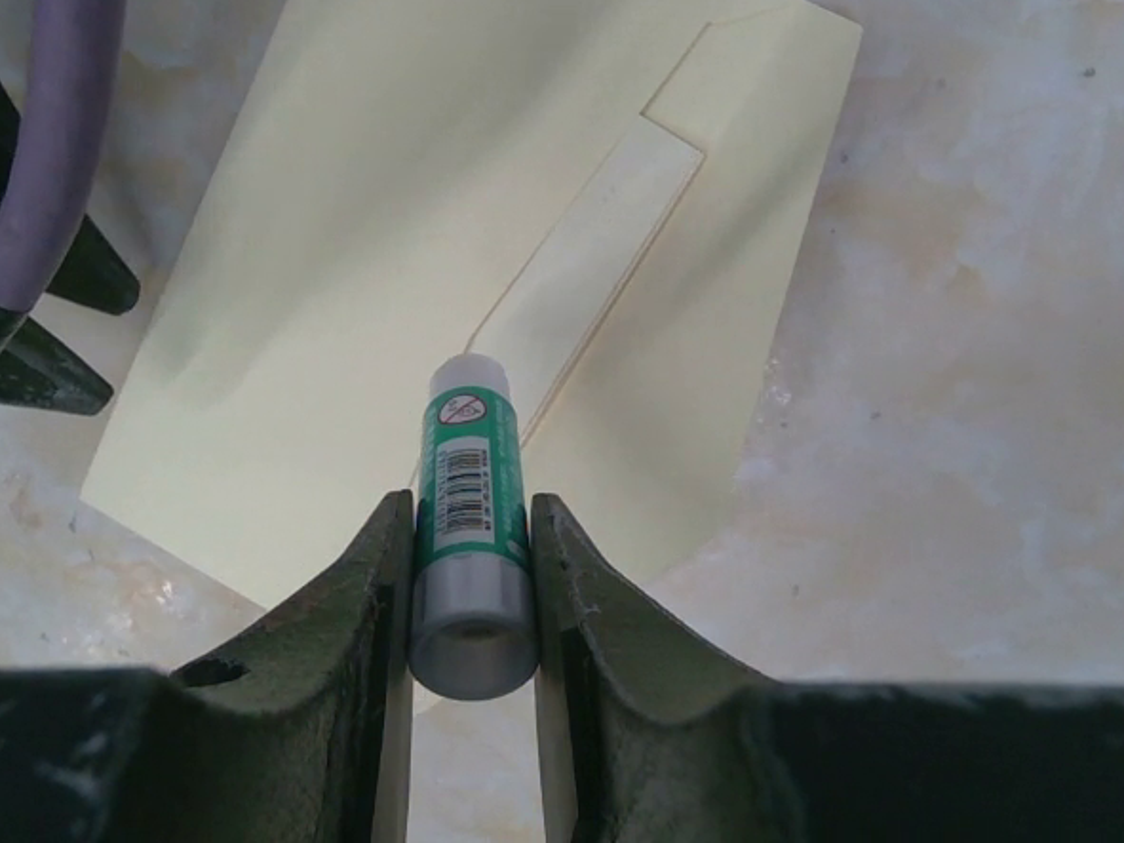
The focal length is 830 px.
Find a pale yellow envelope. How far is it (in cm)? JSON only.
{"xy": [482, 52], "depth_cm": 20.2}
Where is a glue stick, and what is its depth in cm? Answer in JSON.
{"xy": [470, 657], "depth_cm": 11.7}
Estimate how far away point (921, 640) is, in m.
0.229
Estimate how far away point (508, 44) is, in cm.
20.0
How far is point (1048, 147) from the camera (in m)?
0.190
